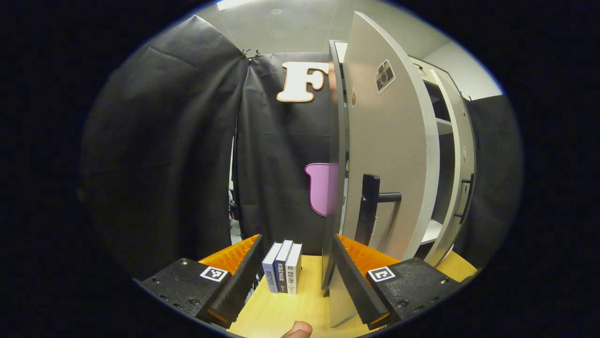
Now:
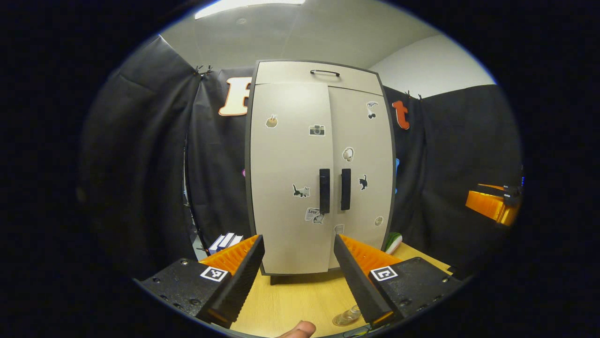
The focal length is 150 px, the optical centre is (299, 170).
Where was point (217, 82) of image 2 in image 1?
[270, 66]
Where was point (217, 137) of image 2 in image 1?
[273, 126]
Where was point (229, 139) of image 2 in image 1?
[289, 129]
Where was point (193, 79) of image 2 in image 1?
[241, 61]
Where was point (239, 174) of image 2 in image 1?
[301, 170]
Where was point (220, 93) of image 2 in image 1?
[275, 77]
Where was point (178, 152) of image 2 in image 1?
[225, 142]
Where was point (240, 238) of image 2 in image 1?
[299, 248]
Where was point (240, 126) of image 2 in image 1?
[303, 114]
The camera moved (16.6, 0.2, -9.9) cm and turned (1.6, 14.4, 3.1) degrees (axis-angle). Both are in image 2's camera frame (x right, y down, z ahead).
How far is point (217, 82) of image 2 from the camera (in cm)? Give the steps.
Match in image 1: (270, 66)
Lens distortion: too large to triangulate
Depth by eye ≈ 70.3 cm
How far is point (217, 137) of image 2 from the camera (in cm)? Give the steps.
Match in image 1: (273, 126)
Lens distortion: too large to triangulate
Depth by eye ≈ 73.1 cm
